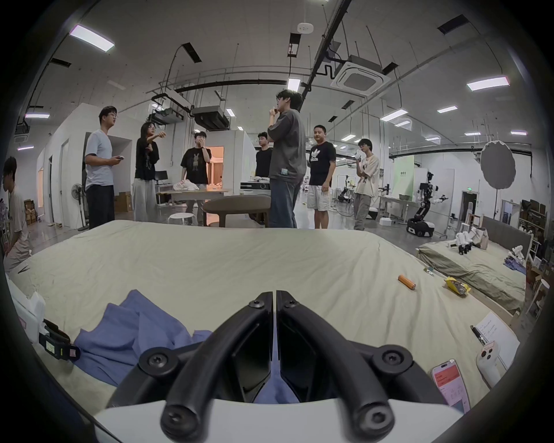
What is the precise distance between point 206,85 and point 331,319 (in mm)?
5577

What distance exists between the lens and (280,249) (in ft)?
2.259

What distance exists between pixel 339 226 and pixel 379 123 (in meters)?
5.778

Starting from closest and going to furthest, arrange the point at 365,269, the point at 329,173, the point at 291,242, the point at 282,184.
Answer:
the point at 365,269, the point at 291,242, the point at 282,184, the point at 329,173

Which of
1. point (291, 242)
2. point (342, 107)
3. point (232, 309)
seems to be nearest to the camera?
point (232, 309)

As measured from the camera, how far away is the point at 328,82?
478.3 cm

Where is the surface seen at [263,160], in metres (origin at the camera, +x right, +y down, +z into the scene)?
(-0.253, -1.095, 2.781)

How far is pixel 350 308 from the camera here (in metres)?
0.341

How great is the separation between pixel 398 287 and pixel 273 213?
1252 mm

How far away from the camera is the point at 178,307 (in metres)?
0.308

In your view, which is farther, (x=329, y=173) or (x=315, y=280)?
(x=329, y=173)

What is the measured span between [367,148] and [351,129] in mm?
6285

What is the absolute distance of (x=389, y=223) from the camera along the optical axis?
371.8 centimetres

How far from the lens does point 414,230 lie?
2923mm

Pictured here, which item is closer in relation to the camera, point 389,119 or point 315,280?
point 315,280

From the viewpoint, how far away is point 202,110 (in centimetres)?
457.3

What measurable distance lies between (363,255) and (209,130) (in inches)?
298.70

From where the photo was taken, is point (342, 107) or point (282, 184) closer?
point (282, 184)

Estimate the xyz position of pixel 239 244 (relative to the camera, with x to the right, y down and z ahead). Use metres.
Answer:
(-0.166, 0.101, 0.714)

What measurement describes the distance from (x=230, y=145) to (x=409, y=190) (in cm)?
689.0

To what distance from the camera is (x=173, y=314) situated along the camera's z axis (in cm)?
28.2

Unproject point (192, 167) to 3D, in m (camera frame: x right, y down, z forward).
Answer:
(-1.413, -0.902, 2.412)

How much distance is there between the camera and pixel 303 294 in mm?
401
